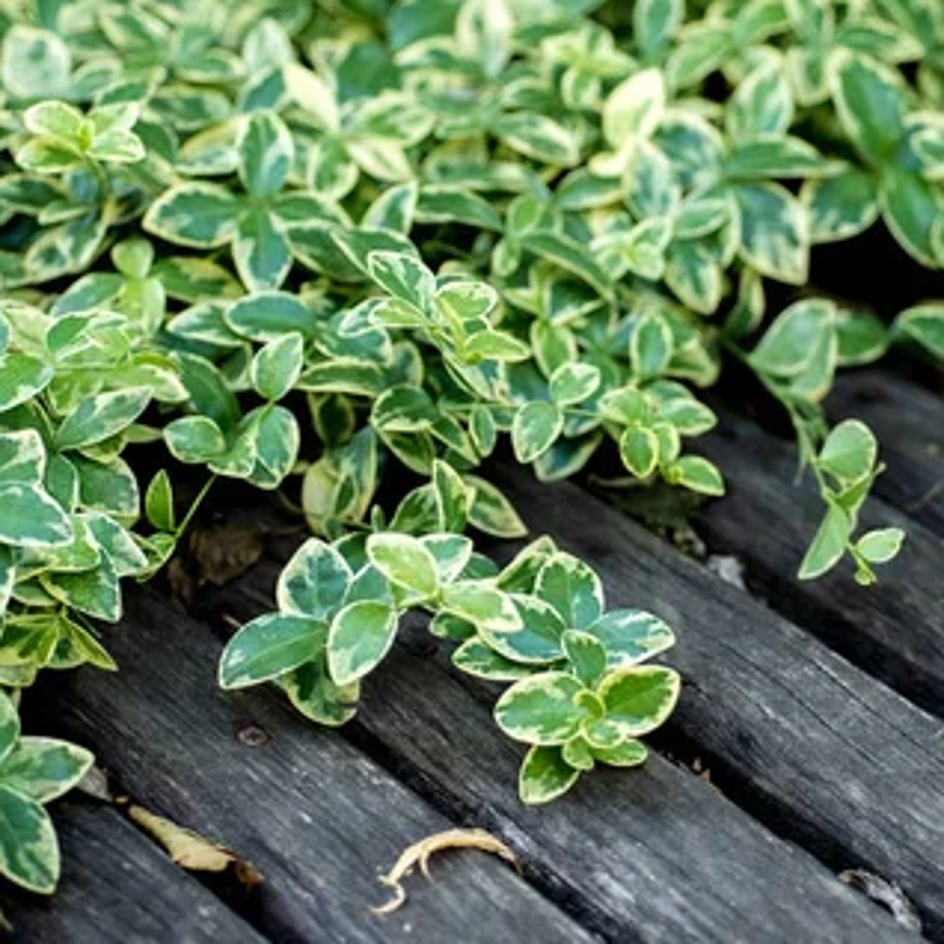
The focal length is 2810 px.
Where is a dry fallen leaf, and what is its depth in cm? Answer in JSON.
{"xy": [431, 850], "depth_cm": 77.7}
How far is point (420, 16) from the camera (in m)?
1.049
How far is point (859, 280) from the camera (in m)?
1.047
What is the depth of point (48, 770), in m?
0.764
